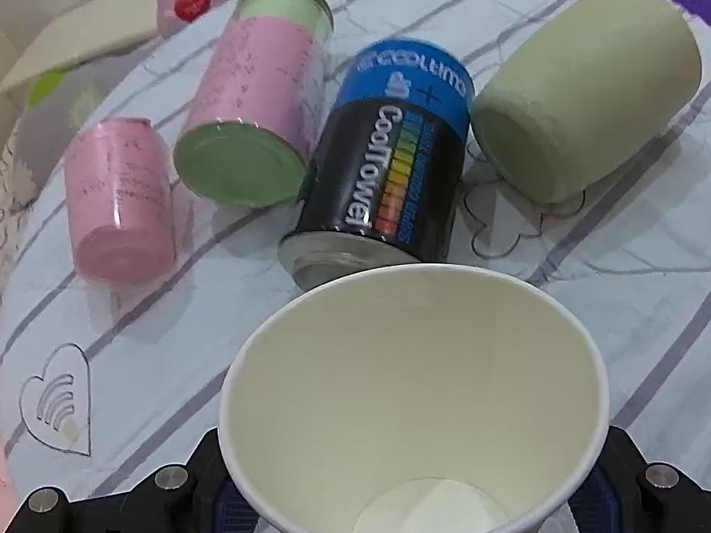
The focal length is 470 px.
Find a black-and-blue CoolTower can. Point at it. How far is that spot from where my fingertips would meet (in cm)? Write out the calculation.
Where the fingertips would meet: at (411, 384), depth ≈ 13.1 cm
Black-and-blue CoolTower can: at (386, 165), depth ≈ 16.4 cm
Forward = object depth − fingertip depth = 16.4 − 13.1 = 3.3 cm
Right of the fingertips ≈ -0.9 cm
Down from the fingertips ≈ -6.9 cm
Total distance = √(forward² + right² + down²) = √(3.3² + (-0.9)² + (-6.9)²) = 7.7 cm
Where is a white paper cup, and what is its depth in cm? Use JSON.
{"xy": [416, 447], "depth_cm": 11.8}
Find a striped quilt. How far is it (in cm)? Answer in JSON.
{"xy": [691, 234], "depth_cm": 19.4}
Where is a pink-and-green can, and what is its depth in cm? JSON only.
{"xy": [256, 111], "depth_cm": 19.2}
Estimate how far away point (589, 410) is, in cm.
7.8
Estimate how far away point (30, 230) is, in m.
0.263
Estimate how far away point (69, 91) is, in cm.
85.0
